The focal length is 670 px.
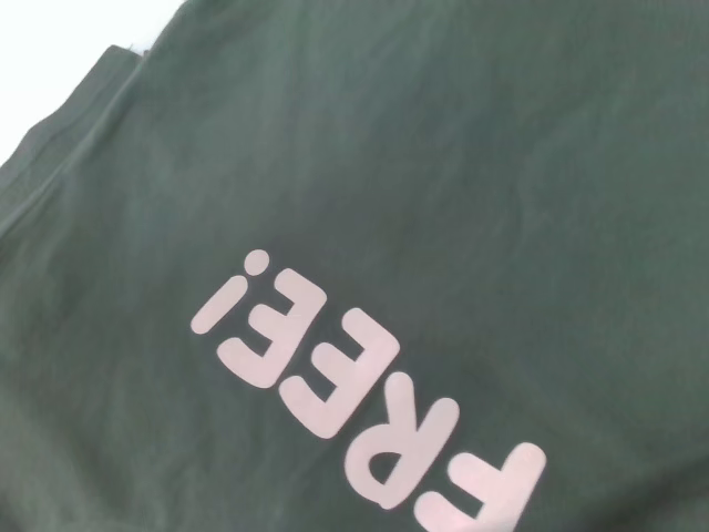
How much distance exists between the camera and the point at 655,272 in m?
0.271

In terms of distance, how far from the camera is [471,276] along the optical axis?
11.63 inches

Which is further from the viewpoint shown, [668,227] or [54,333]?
[54,333]

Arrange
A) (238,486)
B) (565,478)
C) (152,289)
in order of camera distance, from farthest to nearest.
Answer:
(152,289) → (238,486) → (565,478)

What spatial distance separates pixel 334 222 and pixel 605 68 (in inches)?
5.89

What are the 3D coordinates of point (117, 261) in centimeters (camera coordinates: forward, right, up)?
(36.5, -13.1, 0.4)

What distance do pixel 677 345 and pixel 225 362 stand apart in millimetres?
193

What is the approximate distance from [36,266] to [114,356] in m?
0.084

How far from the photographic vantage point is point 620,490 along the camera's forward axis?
0.238 m

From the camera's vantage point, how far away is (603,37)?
0.333 metres

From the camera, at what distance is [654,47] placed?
1.053 ft

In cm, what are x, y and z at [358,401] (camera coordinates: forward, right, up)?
(28.6, -0.1, -5.7)

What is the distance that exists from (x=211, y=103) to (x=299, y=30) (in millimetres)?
69

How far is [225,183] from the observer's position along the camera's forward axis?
367 mm

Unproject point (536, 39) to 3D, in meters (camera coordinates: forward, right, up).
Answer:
(0.345, 0.090, 0.117)

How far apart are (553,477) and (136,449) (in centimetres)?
18.4

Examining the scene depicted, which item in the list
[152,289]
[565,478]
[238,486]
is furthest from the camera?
[152,289]

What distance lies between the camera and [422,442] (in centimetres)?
26.9

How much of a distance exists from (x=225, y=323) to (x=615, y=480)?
18.4cm

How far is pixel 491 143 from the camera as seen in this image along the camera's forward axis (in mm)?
325

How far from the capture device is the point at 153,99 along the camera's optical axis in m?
0.412

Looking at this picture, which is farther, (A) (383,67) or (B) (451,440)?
(A) (383,67)

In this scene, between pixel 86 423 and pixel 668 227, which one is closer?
pixel 668 227
